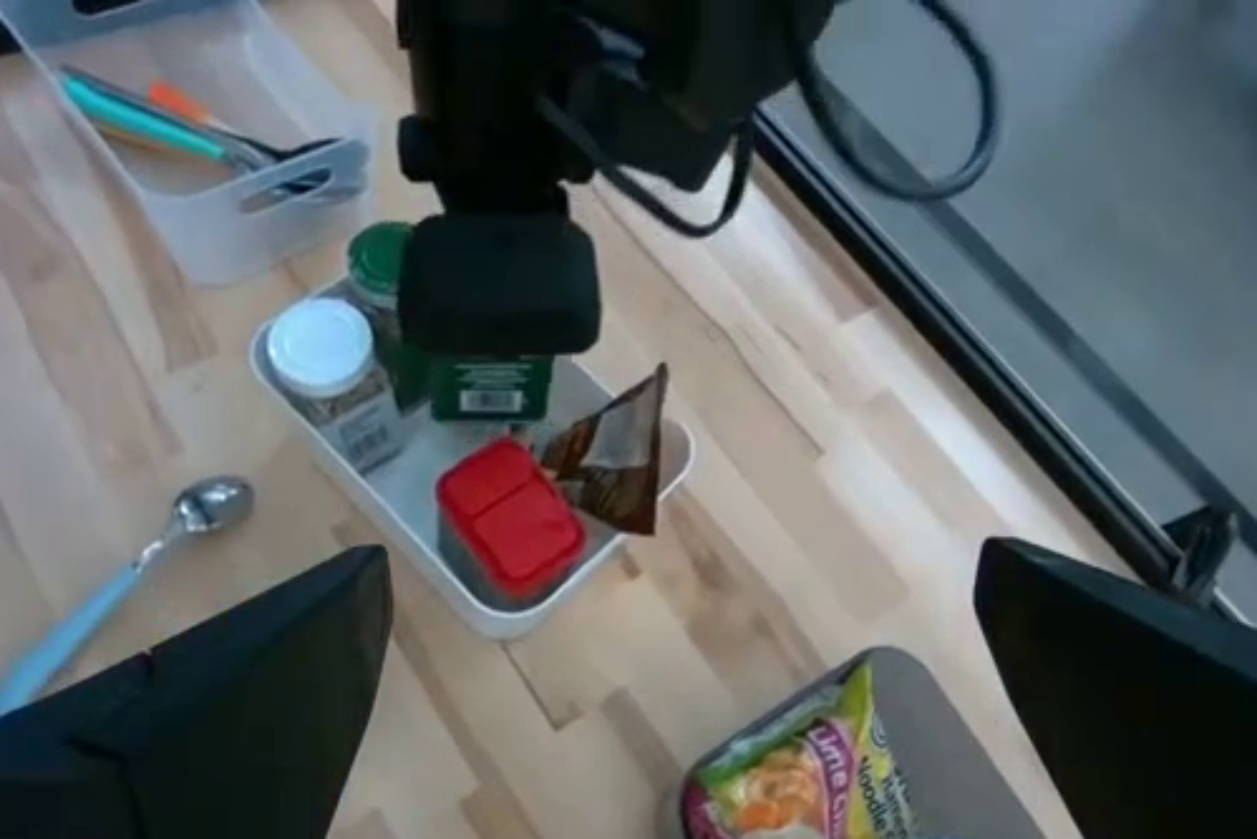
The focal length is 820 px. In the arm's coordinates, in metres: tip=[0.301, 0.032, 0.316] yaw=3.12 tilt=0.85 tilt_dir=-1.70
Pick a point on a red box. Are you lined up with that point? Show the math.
Red box: pixel (512, 532)
Spot straight below the gripper: (568, 800)
Gap right in the picture ≈ -0.032 m
Gap up in the picture ≈ 0.101 m
Picture right, in the arm's axes = (cos(yaw), sin(yaw)) = (cos(3.12), sin(3.12)) = (-1.000, 0.022)
Picture up, in the arm's axes = (-sin(yaw), cos(yaw)) = (-0.022, -1.000)
Move = gap right · picture right + gap up · picture up = -0.032 · (-1.000, 0.022) + 0.101 · (-0.022, -1.000) = (0.030, -0.102) m
Goal = tip + move = (0.301, 0.032) + (0.030, -0.102) = (0.331, -0.070) m
Length of the move = √(0.030² + (-0.102)²) = 0.106 m
Lined up (within 0.02 m)? 0.106 ≥ 0.02, so no
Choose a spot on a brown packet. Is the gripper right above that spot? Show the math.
Brown packet: pixel (600, 454)
Spot straight below the gripper: (568, 800)
Gap right in the picture ≈ 0.009 m
Gap up in the picture ≈ 0.158 m
Picture right, in the arm's axes = (cos(yaw), sin(yaw)) = (cos(3.12), sin(3.12)) = (-1.000, 0.022)
Picture up, in the arm's axes = (-sin(yaw), cos(yaw)) = (-0.022, -1.000)
Move = gap right · picture right + gap up · picture up = 0.009 · (-1.000, 0.022) + 0.158 · (-0.022, -1.000) = (-0.012, -0.158) m
Goal = tip + move = (0.301, 0.032) + (-0.012, -0.158) = (0.289, -0.126) m
Length of the move = √((-0.012)² + (-0.158)²) = 0.158 m
Lined up (within 0.02 m)? 0.158 ≥ 0.02, so no
